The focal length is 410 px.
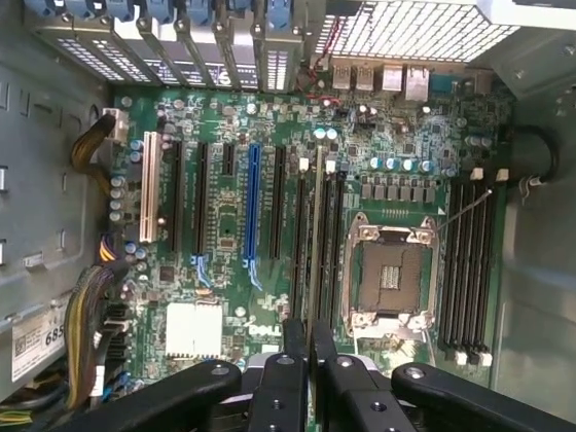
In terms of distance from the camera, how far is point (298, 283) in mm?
329

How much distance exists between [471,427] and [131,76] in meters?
0.297

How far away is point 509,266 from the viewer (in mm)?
334

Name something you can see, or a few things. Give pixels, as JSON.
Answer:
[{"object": "ram", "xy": [313, 244]}]

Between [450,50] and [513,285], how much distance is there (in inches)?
7.43

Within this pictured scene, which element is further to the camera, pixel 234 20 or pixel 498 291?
pixel 498 291

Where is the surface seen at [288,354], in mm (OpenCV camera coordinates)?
(0, 41, 120)

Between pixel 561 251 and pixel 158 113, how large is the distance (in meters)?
0.306

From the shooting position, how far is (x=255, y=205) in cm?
32.0

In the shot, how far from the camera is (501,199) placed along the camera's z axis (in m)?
0.337

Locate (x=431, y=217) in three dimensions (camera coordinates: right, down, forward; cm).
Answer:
(11.7, 0.1, 33.5)

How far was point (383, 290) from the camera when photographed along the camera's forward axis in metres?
0.334

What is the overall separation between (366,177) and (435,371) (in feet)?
0.776

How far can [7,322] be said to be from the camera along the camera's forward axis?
0.210 m

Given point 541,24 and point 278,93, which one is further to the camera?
point 278,93

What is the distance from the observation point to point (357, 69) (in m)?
0.309

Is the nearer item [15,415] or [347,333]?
[15,415]

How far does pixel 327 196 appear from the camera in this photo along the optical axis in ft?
1.072
